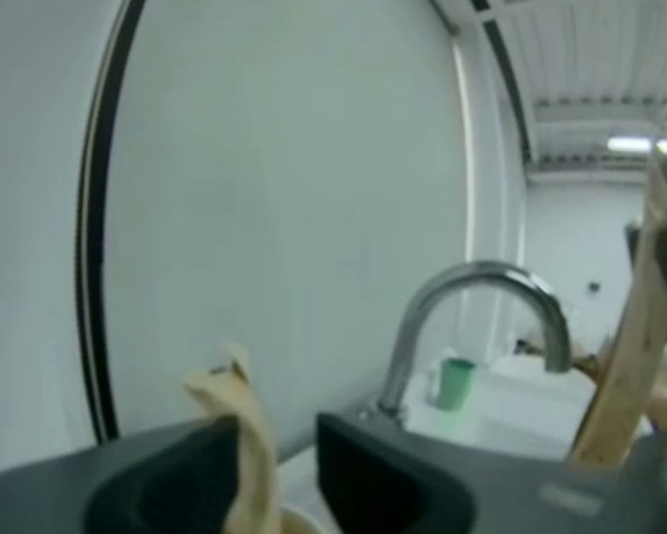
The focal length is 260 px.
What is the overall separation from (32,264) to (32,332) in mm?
64

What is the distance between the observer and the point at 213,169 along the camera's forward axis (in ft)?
1.00

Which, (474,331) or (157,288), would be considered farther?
(474,331)

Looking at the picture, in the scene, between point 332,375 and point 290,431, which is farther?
point 332,375

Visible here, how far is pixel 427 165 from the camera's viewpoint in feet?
2.90

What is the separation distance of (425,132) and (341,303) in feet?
2.36

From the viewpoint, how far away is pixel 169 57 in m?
0.24

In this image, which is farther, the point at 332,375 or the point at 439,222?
the point at 439,222

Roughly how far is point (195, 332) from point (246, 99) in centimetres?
33.8

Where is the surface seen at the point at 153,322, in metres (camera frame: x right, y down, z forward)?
(-0.202, 0.062, 0.251)

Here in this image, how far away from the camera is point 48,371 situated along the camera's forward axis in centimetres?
14.5

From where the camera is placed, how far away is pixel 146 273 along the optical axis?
0.24 meters

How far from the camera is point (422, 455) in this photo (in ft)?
0.20

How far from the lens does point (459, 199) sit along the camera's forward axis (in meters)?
1.22

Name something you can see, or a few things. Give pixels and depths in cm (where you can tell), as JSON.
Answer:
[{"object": "beige paper-wrapped toothbrush", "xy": [243, 480]}, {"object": "curved metal tap", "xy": [480, 273], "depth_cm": 20.4}]

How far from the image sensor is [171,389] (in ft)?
0.87

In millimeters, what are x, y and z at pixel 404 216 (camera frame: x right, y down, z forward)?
(198, -138, 740)

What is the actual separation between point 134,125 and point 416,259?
769mm
